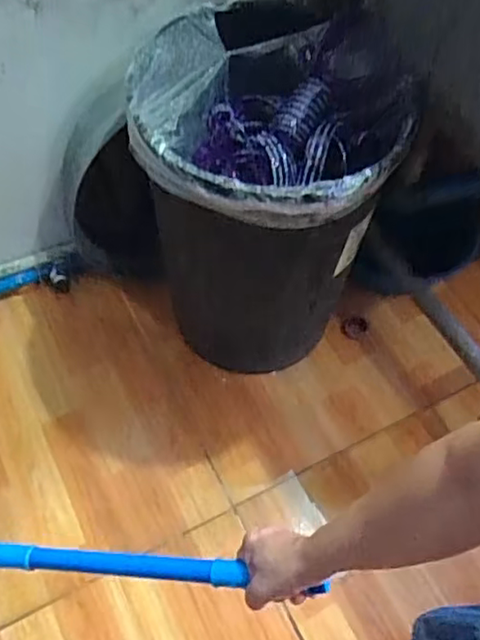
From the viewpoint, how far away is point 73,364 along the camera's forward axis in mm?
1188

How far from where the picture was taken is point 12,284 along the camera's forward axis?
1241 mm

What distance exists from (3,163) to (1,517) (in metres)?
0.61

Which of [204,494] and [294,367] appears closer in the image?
[204,494]

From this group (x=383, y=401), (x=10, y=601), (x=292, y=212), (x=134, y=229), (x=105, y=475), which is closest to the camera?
(x=292, y=212)

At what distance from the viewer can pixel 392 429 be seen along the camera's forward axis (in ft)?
3.67

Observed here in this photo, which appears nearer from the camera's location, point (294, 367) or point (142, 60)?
point (142, 60)

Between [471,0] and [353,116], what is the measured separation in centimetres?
19.9

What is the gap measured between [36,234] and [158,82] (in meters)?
0.55

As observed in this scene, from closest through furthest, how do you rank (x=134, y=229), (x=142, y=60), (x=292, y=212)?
(x=292, y=212) → (x=142, y=60) → (x=134, y=229)

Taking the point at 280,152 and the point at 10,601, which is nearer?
the point at 280,152

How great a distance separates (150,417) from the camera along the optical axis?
3.750ft

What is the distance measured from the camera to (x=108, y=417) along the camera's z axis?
3.745 ft

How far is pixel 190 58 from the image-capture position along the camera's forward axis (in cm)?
85.2

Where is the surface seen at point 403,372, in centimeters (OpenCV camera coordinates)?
(32.6, 10.4, 123.4)

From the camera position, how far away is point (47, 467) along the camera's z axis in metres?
1.05

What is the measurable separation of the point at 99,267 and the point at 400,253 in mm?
602

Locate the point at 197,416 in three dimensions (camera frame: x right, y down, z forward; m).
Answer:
(-0.077, 0.176, 1.141)

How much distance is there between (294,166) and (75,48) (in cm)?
44.2

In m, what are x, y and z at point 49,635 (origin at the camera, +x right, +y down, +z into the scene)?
(-0.282, 0.467, 0.924)

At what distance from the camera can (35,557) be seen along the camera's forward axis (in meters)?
0.75

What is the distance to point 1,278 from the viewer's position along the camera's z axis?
4.077 feet

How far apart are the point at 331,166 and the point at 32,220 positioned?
24.60 inches
